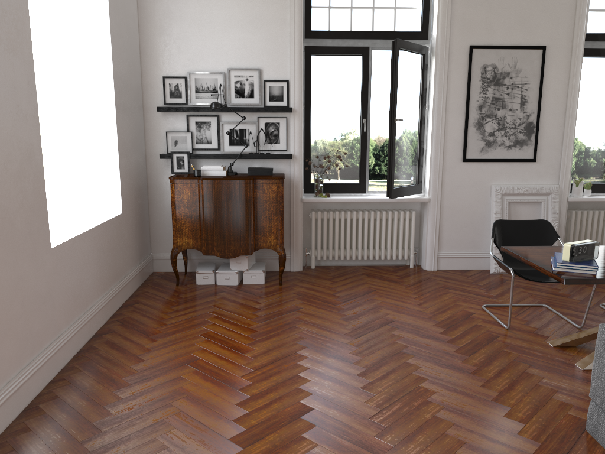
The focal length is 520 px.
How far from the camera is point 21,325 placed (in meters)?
3.22

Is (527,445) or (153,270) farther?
(153,270)

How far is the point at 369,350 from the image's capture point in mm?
4097

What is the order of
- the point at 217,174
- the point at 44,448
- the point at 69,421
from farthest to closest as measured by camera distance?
the point at 217,174, the point at 69,421, the point at 44,448

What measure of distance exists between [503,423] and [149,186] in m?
4.65

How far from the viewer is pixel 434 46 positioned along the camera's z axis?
604cm

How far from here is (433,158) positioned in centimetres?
623

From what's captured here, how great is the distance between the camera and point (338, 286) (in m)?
5.82

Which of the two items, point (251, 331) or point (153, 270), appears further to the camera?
point (153, 270)

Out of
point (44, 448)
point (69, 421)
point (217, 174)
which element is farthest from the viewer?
point (217, 174)

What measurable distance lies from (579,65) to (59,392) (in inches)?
247

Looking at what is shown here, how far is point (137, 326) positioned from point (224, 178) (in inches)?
70.2

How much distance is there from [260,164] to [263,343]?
2.62 m

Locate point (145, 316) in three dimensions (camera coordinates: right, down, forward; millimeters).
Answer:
(-1451, 722, 4845)

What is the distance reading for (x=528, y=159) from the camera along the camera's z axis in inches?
247

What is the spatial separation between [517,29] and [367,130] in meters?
2.02

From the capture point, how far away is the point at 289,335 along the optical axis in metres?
4.40

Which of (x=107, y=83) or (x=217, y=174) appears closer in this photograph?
(x=107, y=83)

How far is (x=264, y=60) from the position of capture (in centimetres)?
596

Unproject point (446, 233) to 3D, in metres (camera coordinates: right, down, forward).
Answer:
(1.77, -0.06, 6.44)

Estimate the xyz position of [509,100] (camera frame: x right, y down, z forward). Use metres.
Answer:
(2.43, -1.62, 6.14)

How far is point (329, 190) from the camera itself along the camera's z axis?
654cm

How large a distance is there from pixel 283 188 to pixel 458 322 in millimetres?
2270
